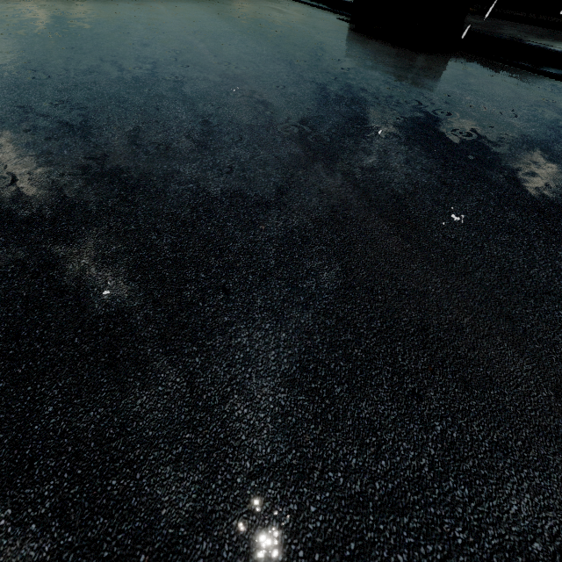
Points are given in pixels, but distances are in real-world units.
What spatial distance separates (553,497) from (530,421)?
0.24 metres

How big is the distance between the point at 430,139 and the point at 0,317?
3531 millimetres

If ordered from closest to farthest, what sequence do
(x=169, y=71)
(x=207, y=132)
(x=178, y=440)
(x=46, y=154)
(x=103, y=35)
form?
1. (x=178, y=440)
2. (x=46, y=154)
3. (x=207, y=132)
4. (x=169, y=71)
5. (x=103, y=35)

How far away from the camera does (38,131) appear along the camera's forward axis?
2494 mm

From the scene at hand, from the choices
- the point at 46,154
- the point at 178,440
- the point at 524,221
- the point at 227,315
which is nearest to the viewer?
the point at 178,440

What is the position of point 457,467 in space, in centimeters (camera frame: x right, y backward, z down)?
(61, -97, 64)

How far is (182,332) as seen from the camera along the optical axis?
1.26 metres

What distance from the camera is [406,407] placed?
1.09m

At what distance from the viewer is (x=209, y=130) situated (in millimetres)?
2684

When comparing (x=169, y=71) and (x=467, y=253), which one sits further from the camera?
(x=169, y=71)

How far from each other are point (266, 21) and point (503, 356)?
9268 mm

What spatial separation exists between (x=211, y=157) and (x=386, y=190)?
1.44 metres

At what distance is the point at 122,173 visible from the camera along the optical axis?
2.11m

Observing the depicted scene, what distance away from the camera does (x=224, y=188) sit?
6.70ft

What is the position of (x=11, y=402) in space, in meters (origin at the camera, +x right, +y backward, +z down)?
(-0.99, -1.04, 0.45)

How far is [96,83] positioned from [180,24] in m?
4.50

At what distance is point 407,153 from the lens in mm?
2570

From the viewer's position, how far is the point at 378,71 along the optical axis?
4.45m

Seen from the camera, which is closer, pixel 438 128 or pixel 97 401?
pixel 97 401

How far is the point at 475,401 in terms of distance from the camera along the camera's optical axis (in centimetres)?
112

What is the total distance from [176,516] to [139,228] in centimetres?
144

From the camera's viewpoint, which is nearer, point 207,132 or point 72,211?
point 72,211

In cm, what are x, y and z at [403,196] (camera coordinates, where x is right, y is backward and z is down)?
(91, -209, -63)
